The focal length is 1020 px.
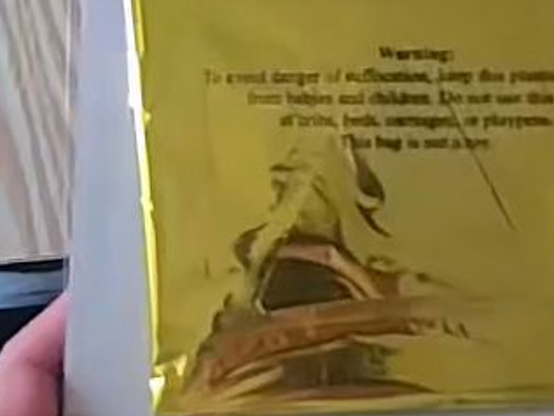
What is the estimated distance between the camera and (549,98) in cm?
28.6

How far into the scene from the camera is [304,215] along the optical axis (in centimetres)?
28.7

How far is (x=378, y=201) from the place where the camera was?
0.289 m

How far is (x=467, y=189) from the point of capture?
289mm

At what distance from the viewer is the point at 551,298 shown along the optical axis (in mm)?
292

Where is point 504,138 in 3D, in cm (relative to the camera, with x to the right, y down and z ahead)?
(6.1, -1.9, 28.7)

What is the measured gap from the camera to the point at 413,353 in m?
0.297

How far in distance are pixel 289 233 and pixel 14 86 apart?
0.093 metres

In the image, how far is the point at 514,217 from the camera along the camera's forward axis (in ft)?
0.950

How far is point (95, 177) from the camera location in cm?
29.3

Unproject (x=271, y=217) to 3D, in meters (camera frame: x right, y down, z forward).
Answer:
(-0.002, 0.003, 0.286)

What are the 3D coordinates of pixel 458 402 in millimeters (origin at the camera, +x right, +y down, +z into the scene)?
(51, 56, 300)

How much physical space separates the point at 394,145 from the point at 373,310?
0.047m

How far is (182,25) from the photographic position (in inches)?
11.45

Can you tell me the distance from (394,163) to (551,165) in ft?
0.138
